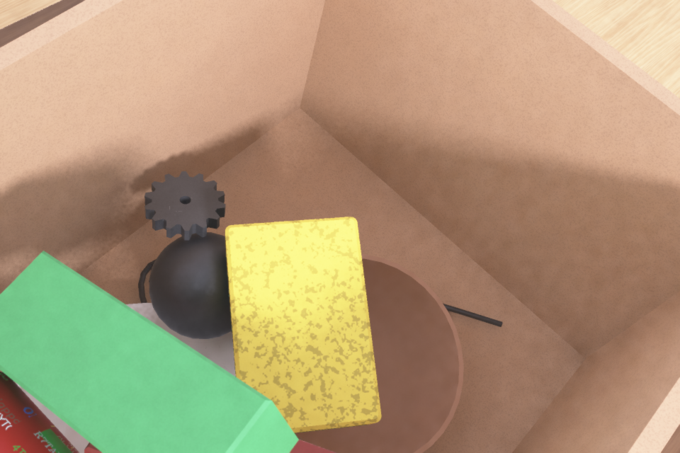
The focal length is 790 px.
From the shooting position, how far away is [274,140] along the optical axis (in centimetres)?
59.4

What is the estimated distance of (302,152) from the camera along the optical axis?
1.947ft

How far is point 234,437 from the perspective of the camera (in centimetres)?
26.3

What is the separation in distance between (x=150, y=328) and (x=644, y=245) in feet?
0.955

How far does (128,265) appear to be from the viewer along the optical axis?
525mm

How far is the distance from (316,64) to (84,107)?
21.4 cm

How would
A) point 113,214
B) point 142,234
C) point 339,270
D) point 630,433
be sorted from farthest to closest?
point 142,234 → point 113,214 → point 339,270 → point 630,433

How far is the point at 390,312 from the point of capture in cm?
51.9

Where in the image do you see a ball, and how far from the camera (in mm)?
[193,287], 439 mm

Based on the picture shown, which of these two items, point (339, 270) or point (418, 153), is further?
point (418, 153)

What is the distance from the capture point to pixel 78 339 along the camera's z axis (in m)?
0.299

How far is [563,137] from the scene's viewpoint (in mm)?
443

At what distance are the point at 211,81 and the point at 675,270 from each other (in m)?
0.289

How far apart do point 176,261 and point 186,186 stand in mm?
50

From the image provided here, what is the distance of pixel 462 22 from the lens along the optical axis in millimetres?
442

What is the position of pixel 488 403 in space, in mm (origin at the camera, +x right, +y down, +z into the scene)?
(99, 118, 526)

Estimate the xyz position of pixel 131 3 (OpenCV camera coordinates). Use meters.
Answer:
(-0.094, -0.101, 0.358)

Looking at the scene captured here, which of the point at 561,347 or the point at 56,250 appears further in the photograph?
the point at 561,347
